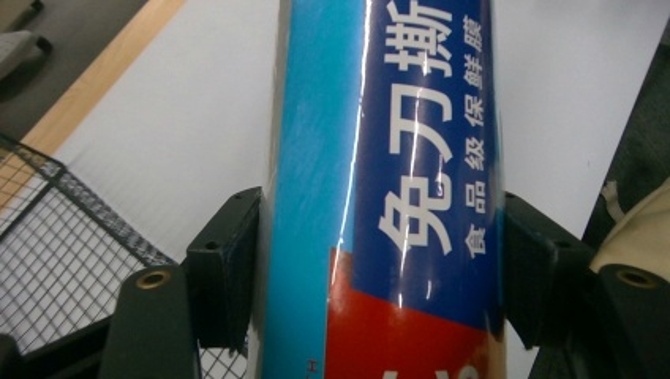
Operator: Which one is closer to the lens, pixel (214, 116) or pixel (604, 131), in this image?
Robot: pixel (604, 131)
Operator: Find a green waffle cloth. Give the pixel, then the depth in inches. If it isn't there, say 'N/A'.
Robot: N/A
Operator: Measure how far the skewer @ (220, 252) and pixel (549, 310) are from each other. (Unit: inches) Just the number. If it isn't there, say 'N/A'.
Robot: N/A
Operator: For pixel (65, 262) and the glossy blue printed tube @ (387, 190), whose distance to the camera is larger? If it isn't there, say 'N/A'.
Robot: pixel (65, 262)
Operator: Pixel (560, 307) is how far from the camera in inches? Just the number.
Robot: 2.7
